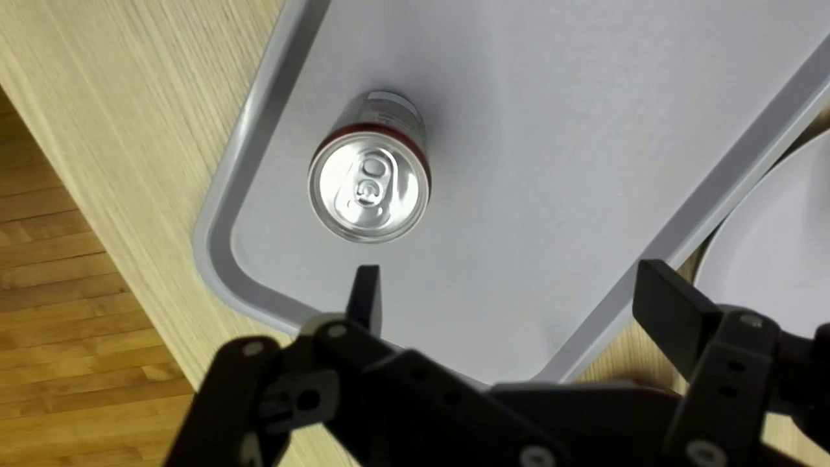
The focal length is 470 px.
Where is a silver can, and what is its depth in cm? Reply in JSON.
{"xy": [370, 180], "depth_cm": 21.0}
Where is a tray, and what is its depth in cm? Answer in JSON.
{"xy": [615, 111], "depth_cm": 30.0}
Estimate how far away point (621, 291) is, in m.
0.350
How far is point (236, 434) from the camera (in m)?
0.080
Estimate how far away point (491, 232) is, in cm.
33.6
